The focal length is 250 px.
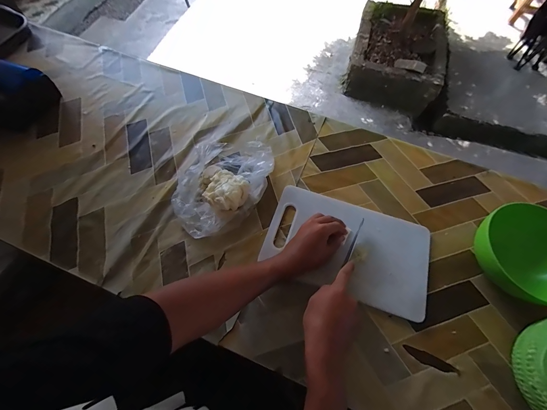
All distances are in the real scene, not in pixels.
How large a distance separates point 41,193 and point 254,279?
0.531 m

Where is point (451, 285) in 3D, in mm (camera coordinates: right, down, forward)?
(352, 159, 503)

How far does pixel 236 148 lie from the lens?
2.068 ft

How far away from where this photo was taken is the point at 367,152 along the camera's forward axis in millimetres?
646

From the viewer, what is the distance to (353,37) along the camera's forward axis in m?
2.390

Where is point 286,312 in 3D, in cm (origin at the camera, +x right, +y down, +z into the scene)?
(2.5, 20.2, 48.0)

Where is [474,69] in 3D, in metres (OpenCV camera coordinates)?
(1.676, -1.132, 2.119)

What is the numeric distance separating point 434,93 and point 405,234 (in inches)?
71.84

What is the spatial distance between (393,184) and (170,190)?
51.7cm

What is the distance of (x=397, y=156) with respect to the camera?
64.1cm

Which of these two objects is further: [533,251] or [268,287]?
[533,251]

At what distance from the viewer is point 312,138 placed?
65.8 cm

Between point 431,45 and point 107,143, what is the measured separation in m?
2.375

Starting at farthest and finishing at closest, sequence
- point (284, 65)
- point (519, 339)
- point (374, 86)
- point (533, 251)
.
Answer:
point (284, 65) → point (374, 86) → point (533, 251) → point (519, 339)

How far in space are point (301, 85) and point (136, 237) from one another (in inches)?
79.69

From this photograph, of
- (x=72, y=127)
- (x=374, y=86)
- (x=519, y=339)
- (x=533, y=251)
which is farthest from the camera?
(x=374, y=86)

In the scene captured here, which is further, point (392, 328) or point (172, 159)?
point (172, 159)

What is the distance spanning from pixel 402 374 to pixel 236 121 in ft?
2.142

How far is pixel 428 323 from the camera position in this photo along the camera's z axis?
47.0 centimetres

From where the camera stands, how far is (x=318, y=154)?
635 millimetres

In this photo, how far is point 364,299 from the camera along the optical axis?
1.599ft

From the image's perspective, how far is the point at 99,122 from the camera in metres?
0.660

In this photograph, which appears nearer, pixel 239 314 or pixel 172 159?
pixel 239 314
